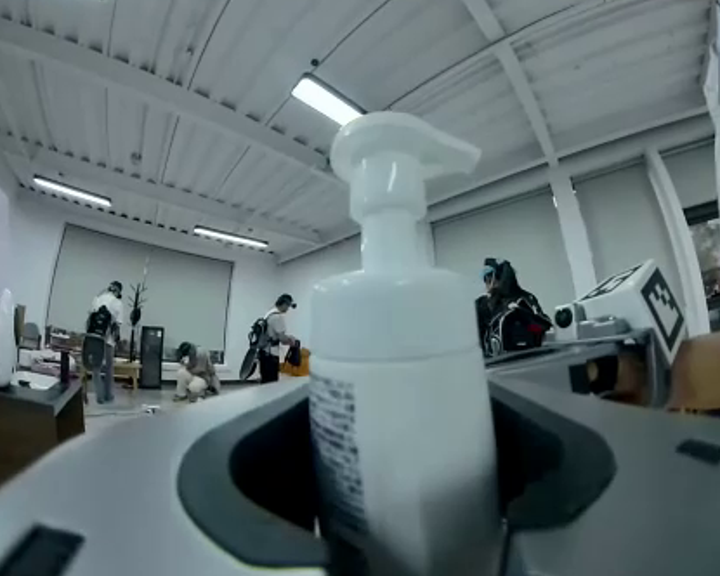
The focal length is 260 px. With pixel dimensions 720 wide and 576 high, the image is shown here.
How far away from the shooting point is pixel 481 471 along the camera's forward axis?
0.08 m

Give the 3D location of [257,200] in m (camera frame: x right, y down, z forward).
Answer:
(-1.504, -1.229, 3.585)

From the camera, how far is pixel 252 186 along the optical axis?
3202 mm

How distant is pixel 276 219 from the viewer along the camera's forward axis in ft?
13.98

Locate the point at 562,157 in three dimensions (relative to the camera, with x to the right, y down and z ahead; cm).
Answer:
(214.9, -135.0, 207.8)

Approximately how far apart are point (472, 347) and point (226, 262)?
5.97 meters

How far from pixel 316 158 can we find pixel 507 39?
2003 millimetres

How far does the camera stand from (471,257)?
3.04m

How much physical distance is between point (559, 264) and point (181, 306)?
6.10 meters

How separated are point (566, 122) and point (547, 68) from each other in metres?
0.74

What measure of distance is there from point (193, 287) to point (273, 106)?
422.3cm

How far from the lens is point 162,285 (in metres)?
4.49

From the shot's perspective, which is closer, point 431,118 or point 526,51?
point 526,51

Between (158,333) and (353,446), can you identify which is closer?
(353,446)

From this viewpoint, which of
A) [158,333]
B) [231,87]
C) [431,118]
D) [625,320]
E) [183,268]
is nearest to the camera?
[625,320]

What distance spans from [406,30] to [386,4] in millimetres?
225

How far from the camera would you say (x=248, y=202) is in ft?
12.01

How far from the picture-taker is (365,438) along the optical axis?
8.1 cm

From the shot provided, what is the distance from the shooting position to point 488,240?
2889 mm

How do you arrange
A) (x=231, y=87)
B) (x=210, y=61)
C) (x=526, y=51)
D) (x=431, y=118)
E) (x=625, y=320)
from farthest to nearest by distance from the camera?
(x=431, y=118) → (x=231, y=87) → (x=210, y=61) → (x=526, y=51) → (x=625, y=320)

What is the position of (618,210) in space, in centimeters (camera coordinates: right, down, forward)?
(258.3, -69.4, 182.7)

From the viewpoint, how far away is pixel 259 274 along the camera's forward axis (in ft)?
18.83

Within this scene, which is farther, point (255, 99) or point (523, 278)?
point (523, 278)
